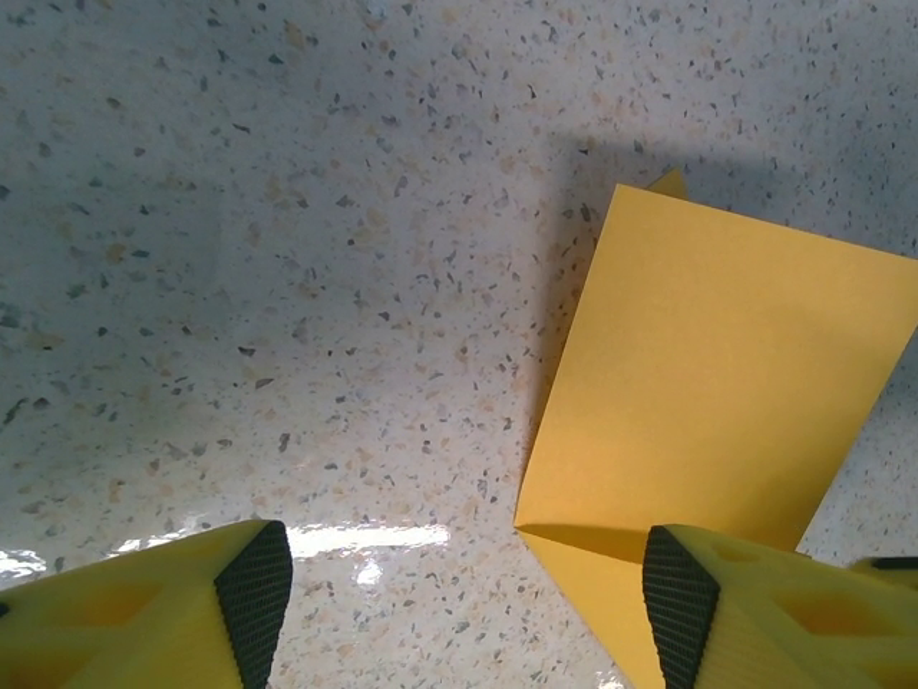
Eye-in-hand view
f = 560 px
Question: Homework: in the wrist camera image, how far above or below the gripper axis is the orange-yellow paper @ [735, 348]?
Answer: 0.2 inches up

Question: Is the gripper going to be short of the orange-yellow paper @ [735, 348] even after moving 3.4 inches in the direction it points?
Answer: no

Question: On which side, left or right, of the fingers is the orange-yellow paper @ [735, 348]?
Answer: right

